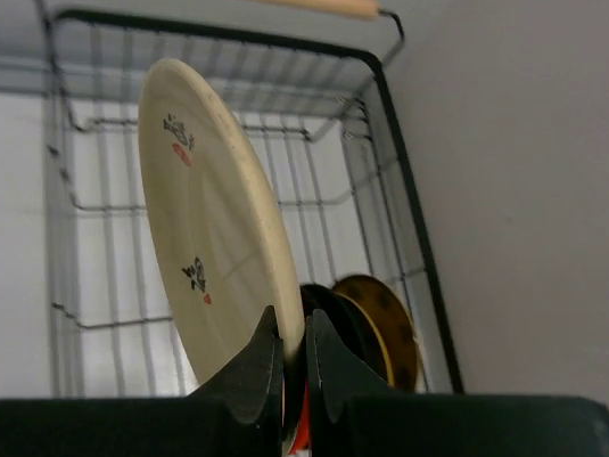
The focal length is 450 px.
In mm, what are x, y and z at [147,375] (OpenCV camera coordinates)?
(-150, 140, 420)

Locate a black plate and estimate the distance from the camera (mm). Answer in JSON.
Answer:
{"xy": [346, 323], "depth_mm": 372}

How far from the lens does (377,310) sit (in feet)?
1.407

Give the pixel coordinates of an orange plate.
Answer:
(303, 431)

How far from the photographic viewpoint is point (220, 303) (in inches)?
8.05

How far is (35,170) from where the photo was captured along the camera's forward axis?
44.5 cm

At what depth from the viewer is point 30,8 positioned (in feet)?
1.447

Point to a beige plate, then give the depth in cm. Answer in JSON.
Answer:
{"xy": [211, 234], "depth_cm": 19.9}

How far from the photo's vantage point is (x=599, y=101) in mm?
391

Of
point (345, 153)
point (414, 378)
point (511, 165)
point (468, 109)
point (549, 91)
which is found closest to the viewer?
point (414, 378)

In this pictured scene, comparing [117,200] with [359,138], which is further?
[359,138]

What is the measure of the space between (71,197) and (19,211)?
0.047 meters

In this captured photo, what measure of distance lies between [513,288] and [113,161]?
0.445 m

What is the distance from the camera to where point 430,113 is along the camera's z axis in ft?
1.913

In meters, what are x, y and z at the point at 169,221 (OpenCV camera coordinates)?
(-0.068, -0.003, 0.226)

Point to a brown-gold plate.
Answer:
(387, 325)

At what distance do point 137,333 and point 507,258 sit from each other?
0.389 m

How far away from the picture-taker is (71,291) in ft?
1.381

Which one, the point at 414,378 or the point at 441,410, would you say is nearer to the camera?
the point at 441,410

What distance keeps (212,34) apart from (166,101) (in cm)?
21.4

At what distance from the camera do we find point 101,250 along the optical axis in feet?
1.450
